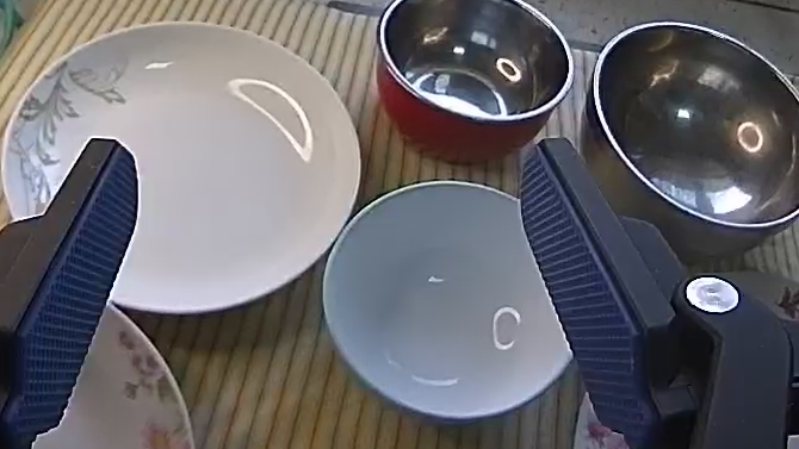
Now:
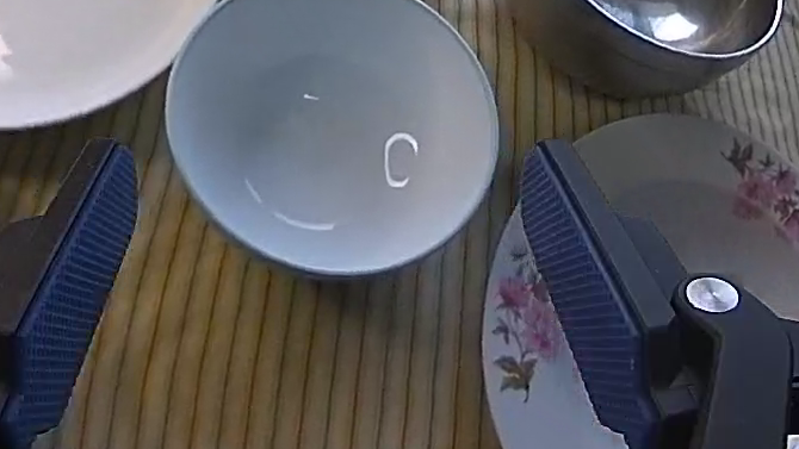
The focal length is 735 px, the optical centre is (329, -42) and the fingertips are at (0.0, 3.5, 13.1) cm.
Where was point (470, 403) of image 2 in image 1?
out of view
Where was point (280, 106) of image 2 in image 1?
[409, 289]
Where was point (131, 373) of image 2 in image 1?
out of view
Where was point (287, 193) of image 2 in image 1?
[416, 358]
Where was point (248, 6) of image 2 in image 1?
[383, 212]
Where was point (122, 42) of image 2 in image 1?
[275, 241]
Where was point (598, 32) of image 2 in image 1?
[665, 216]
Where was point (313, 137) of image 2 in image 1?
[434, 313]
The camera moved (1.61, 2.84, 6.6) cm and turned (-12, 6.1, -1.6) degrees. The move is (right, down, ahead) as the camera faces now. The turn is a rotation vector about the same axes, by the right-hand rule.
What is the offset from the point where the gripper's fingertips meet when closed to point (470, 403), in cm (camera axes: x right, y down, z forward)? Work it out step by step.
Match in image 1: out of view, so can't triangulate
Estimated depth ≈ 22.9 cm
Right of the camera ≈ 5.1 cm
Down from the camera ≈ 16.3 cm
Offset = (right, down, depth) − fingertips = (5.1, 16.3, 22.9) − (0.0, 3.5, 13.1) = (5.1, 12.8, 9.8) cm
Between the fingers? no
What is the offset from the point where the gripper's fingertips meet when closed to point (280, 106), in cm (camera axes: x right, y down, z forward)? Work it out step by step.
Match in image 1: (409, 289)
Lens distortion: too large to triangulate
Estimated depth ≈ 26.4 cm
Right of the camera = (x − centre x) × depth / focal length = (280 − 329) × 26.4 / 735 = -1.8 cm
Down from the camera = (y − centre y) × depth / focal length = (106 − (-42)) × 26.4 / 735 = 5.3 cm
Offset = (right, down, depth) − fingertips = (-1.8, 5.3, 26.4) − (0.0, 3.5, 13.1) = (-1.8, 1.8, 13.3) cm
Between the fingers? no
